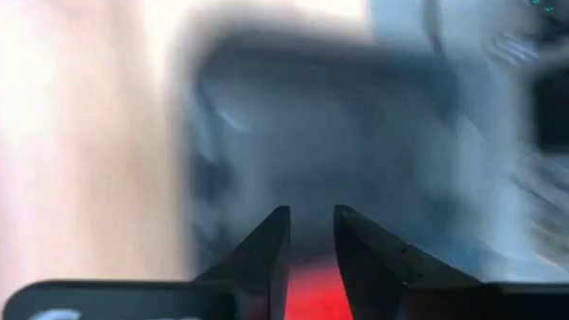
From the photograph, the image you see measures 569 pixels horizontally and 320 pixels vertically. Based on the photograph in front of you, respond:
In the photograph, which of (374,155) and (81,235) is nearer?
(81,235)

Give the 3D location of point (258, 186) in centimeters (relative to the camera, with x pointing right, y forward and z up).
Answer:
(-2.0, 23.9, -2.1)

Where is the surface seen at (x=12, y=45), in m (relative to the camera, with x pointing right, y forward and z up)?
(-0.184, 0.206, 0.077)

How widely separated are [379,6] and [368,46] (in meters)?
0.038

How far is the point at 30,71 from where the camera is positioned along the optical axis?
0.692ft

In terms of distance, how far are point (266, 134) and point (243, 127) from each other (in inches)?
0.75

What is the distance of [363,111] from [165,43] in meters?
0.170

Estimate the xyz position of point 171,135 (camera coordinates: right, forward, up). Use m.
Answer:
(-0.077, 0.211, 0.017)

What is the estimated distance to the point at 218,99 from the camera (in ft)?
0.731

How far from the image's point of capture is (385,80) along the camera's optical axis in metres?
0.286

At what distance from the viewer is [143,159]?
24.5cm

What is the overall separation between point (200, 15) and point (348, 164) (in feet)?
0.547

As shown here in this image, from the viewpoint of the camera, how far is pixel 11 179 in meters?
0.210

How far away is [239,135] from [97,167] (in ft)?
0.362

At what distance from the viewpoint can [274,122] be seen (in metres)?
0.242

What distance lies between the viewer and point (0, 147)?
206 millimetres

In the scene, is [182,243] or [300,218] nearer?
[182,243]

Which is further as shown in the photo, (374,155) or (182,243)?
(374,155)

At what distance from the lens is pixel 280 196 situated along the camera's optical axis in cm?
24.7

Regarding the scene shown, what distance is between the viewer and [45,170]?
21.8cm

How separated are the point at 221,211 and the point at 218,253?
0.031 m
